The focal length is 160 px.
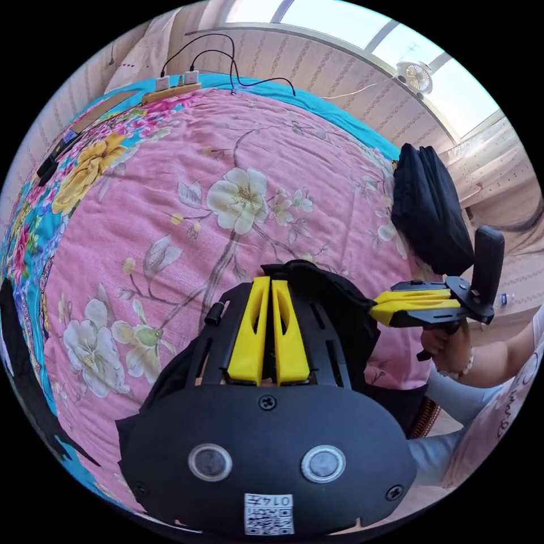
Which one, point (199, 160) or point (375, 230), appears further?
point (375, 230)

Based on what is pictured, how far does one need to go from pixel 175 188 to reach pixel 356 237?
0.30 m

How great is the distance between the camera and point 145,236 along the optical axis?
0.16 m

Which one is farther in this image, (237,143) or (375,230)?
(375,230)

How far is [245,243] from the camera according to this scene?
19.6cm

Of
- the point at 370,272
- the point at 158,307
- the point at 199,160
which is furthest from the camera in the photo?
the point at 370,272

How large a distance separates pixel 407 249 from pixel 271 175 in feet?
1.11

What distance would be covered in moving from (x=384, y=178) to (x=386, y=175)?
2.9 cm

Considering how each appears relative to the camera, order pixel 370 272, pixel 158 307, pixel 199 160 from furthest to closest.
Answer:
pixel 370 272 > pixel 199 160 > pixel 158 307

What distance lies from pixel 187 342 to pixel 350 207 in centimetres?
34.0

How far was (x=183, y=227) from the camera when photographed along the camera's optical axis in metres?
0.17

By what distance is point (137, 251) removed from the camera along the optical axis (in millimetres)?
154

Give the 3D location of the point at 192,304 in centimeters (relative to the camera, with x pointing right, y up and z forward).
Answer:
(-9.0, -3.0, 16.3)

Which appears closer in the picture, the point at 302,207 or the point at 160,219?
the point at 160,219

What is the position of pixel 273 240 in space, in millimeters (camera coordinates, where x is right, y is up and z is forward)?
(0, 49, 212)

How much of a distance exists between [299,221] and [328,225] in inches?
2.08

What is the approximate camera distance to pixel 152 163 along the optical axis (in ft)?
0.58

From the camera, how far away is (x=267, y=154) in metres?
0.23

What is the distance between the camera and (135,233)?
0.515 feet

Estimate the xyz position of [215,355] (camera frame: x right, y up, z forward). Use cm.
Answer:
(-2.7, -3.6, 6.5)

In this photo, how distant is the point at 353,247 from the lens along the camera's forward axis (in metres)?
0.25

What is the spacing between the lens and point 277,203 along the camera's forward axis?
0.731 feet

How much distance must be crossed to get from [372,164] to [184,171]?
0.46m
